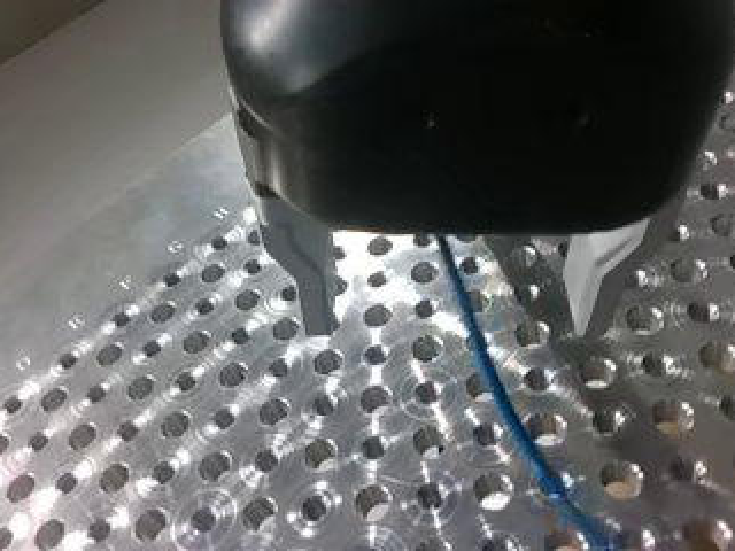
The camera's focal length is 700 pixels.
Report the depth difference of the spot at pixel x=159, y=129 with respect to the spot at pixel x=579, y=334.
It's 58.9 inches farther away.
